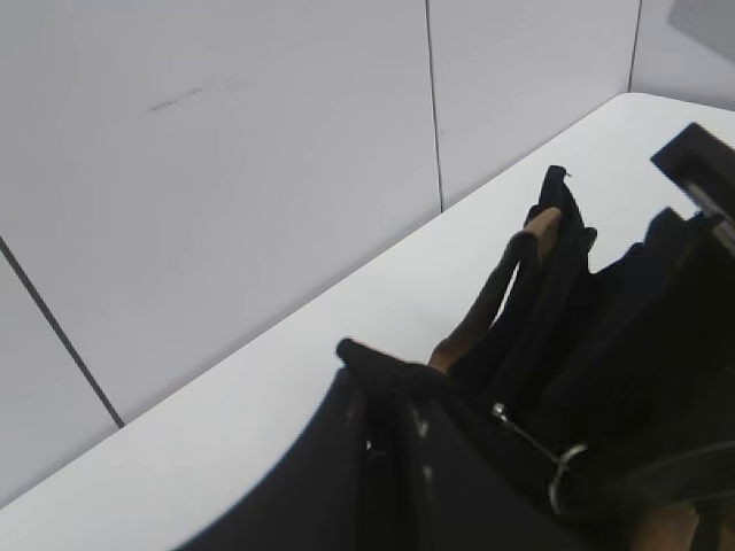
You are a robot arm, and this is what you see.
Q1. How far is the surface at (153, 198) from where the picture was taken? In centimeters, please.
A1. It's roughly 38 cm from the lens.

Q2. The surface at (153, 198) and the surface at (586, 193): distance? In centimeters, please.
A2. ~40 cm

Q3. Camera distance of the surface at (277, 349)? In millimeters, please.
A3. The camera is 465 mm from the surface at (277, 349).

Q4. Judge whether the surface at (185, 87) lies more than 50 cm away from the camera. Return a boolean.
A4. false

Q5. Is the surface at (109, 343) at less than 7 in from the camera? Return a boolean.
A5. false

